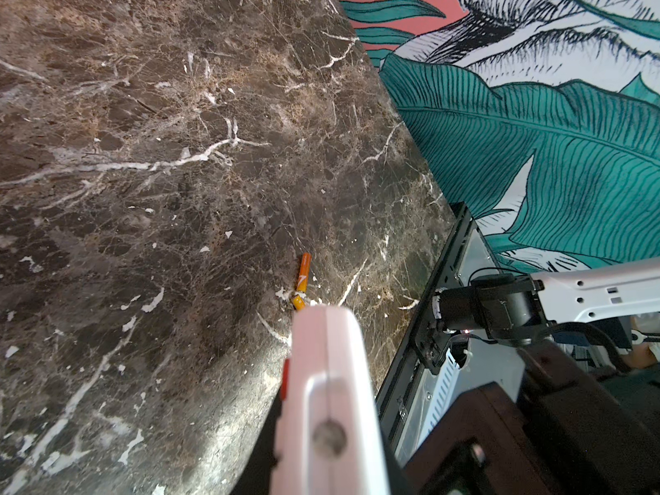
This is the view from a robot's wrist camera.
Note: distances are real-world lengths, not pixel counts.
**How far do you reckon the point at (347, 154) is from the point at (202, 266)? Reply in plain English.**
Going straight from the point at (347, 154) to the point at (202, 266) covers 276 millimeters.

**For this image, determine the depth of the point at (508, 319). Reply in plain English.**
The point at (508, 319) has a depth from the camera of 372 millimeters.

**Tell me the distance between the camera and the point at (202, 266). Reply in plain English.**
The camera is separated from the point at (202, 266) by 250 millimeters.

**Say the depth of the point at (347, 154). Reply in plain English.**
The point at (347, 154) sits 430 millimeters from the camera.

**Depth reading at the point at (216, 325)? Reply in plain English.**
The depth of the point at (216, 325) is 247 millimeters.

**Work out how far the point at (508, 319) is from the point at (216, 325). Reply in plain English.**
In the real scene, the point at (508, 319) and the point at (216, 325) are separated by 356 millimeters, point to point.

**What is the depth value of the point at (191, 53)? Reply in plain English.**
The point at (191, 53) lies at roughly 291 millimeters from the camera.

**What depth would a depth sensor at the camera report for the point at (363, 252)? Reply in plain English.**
Looking through the camera, the point at (363, 252) is about 402 millimeters away.

